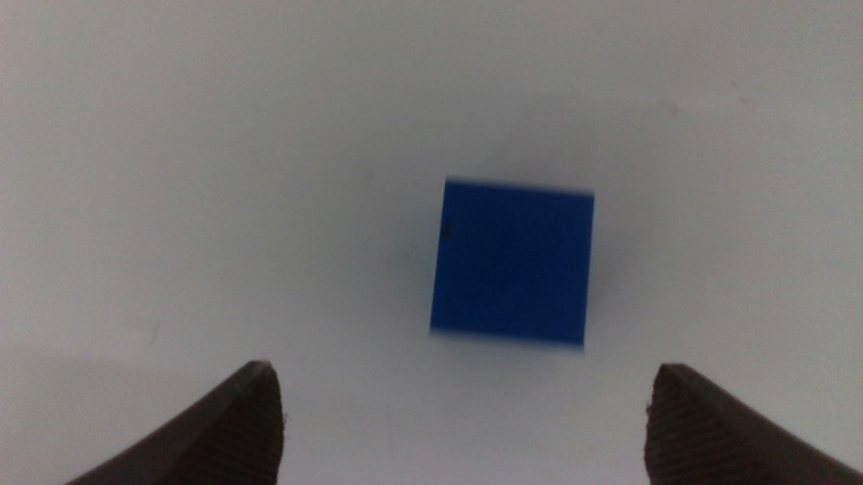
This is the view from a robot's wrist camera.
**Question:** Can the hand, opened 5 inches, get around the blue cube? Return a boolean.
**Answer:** true

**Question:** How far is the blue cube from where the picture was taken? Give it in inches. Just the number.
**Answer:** 7.9

